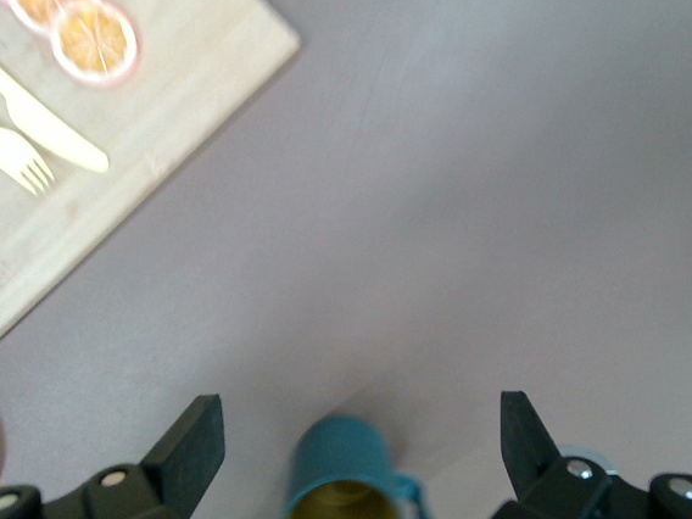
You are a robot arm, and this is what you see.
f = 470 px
forward gripper travel left to the cup at (344, 473) - 11.9 centimetres.
the cup at (344, 473) in-plane fingertip correction - 1.8 centimetres left / 10.8 centimetres down.
